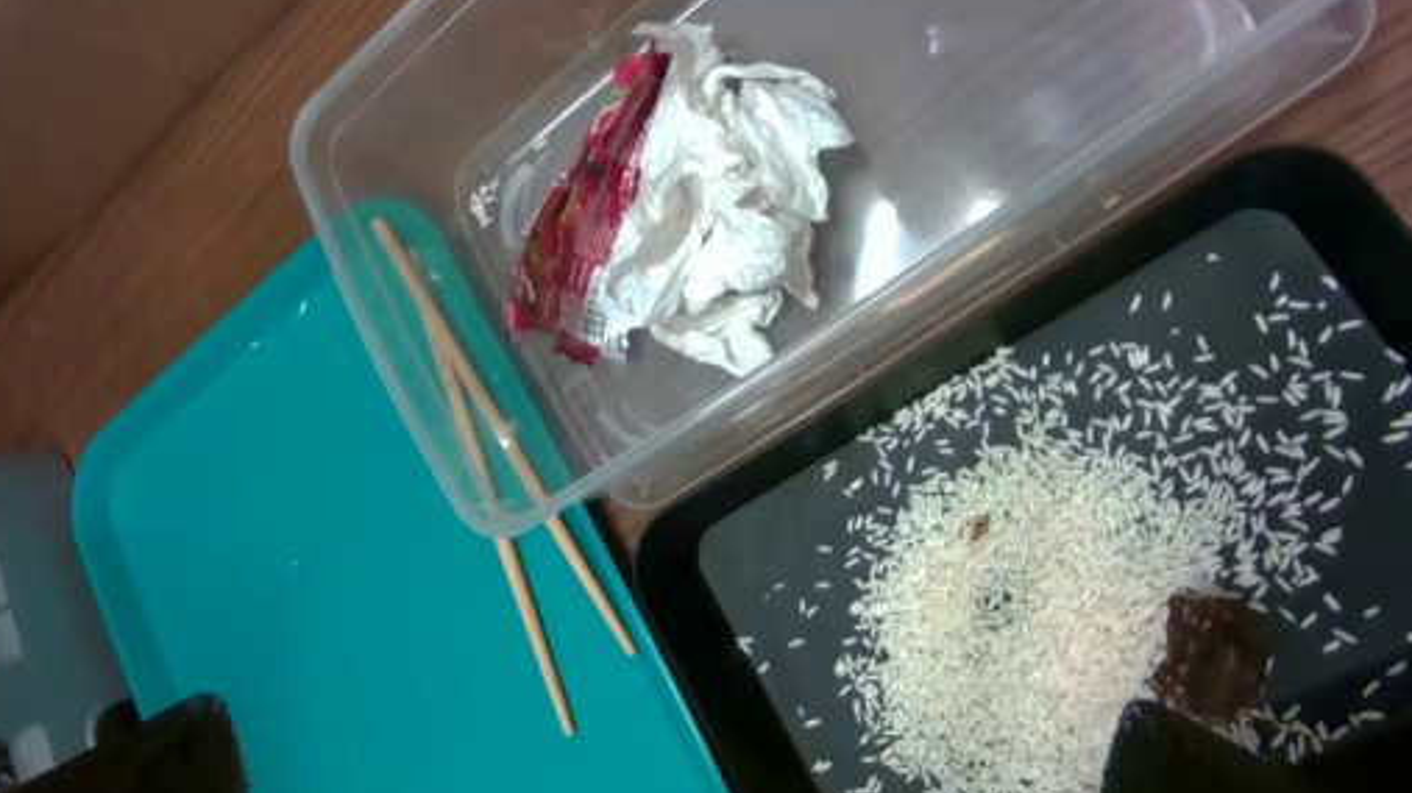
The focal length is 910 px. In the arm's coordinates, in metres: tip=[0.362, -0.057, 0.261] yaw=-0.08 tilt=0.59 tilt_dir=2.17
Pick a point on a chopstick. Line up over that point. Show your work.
Chopstick: pixel (600, 596)
Going straight down, the gripper lands at: (943, 524)
Offset right in the image ~ -0.140 m
Offset up in the image ~ -0.037 m
Image right, in the arm's axes = (cos(yaw), sin(yaw)) = (cos(-0.08), sin(-0.08)) = (0.997, -0.080)
Image up, in the arm's axes = (-sin(yaw), cos(yaw)) = (0.080, 0.997)
Move = offset right * image right + offset up * image up = -0.140 * (0.997, -0.080) + (-0.037) * (0.080, 0.997) = (-0.143, -0.026) m
Goal = tip + move = (0.362, -0.057) + (-0.143, -0.026) = (0.219, -0.083) m
Length of the move = sqrt((-0.143)**2 + (-0.026)**2) = 0.145 m
Lined up before the move (within 0.02 m)? 0.145 >= 0.02, so no
